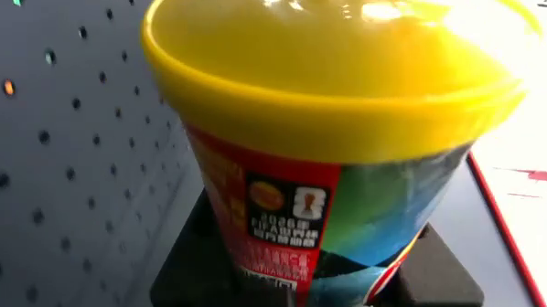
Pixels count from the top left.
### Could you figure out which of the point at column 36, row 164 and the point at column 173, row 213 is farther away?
the point at column 173, row 213

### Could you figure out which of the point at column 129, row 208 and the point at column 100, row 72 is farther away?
the point at column 129, row 208

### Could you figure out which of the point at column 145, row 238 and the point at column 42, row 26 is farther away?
the point at column 145, row 238

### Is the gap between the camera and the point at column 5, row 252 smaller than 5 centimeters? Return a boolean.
false

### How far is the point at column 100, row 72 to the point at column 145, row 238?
12.3 centimeters

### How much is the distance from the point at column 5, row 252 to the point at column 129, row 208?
8.4 centimeters

